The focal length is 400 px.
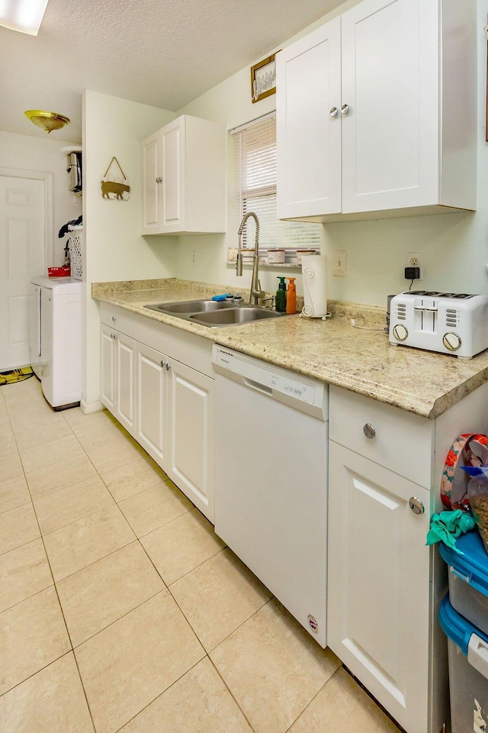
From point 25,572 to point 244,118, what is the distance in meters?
2.63

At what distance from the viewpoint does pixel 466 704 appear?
0.90 metres

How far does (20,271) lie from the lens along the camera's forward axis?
420cm

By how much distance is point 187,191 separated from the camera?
2.56 metres

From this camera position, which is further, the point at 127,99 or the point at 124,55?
the point at 127,99

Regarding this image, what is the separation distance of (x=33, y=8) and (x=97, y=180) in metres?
1.10

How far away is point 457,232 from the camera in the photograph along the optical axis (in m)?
1.43

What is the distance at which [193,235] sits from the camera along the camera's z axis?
312 centimetres

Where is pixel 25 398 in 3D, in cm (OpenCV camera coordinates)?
(-189, 28, 349)

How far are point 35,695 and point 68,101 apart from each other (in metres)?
3.58

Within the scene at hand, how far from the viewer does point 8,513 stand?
6.44 feet

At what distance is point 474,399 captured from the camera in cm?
105

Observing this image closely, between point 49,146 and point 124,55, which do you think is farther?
point 49,146

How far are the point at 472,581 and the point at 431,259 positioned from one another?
1.12m

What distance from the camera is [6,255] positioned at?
4113mm

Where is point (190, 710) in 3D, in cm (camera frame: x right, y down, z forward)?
(-15, 94, 111)

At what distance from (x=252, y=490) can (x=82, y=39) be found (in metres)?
2.51

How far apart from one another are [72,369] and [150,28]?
2257 millimetres

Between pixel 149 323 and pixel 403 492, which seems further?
pixel 149 323

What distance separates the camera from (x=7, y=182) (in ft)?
13.1

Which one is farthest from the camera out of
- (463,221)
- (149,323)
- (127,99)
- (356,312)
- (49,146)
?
(49,146)

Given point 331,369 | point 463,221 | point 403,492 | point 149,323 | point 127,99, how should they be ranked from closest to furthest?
point 403,492, point 331,369, point 463,221, point 149,323, point 127,99

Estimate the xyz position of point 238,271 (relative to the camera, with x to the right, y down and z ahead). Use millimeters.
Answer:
(-34, -568, 2414)
